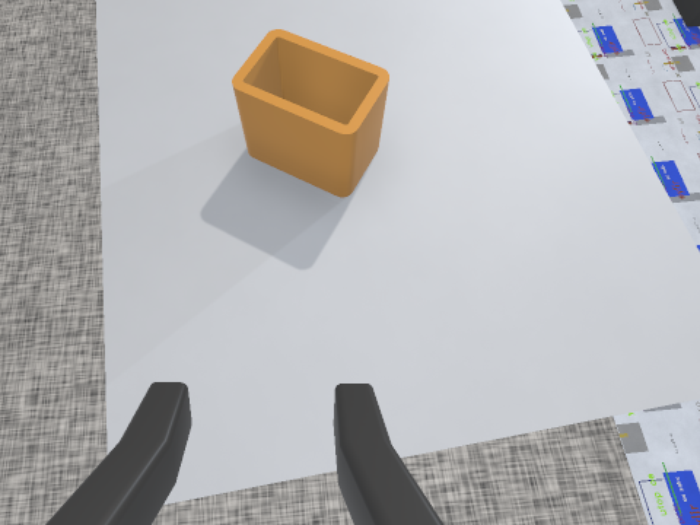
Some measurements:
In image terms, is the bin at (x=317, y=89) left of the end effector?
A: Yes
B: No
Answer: B
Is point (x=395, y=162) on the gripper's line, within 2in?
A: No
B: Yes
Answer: A
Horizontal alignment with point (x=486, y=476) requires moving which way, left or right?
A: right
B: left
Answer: A
